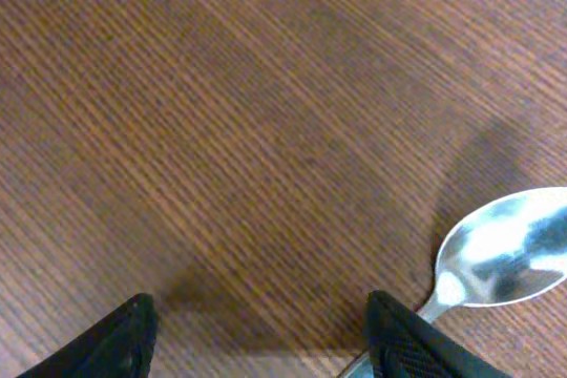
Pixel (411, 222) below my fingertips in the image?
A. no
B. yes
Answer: A
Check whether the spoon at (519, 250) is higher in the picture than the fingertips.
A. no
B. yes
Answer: B
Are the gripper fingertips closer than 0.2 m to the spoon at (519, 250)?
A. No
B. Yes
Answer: B
